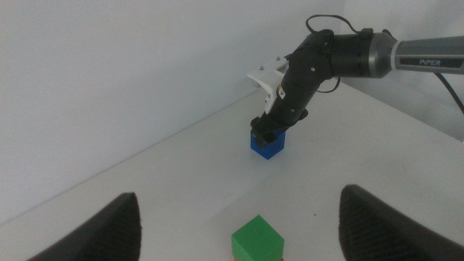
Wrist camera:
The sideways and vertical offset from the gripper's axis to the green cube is 2.8 cm right and 22.2 cm down.
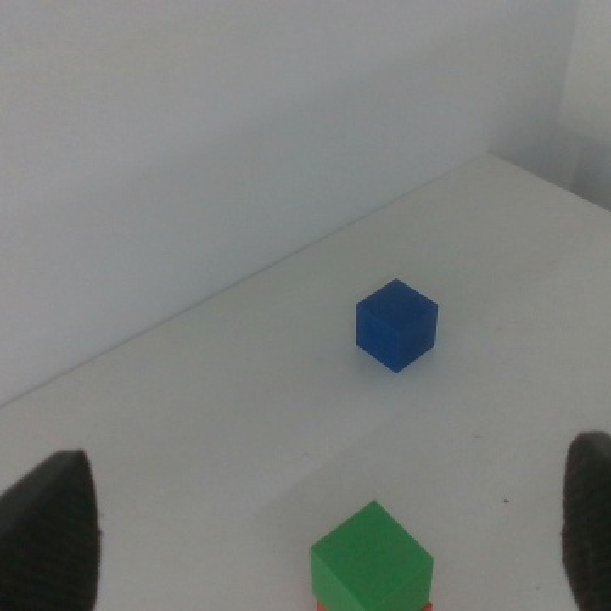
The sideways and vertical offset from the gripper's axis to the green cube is 2.9 cm right and 22.4 cm down.
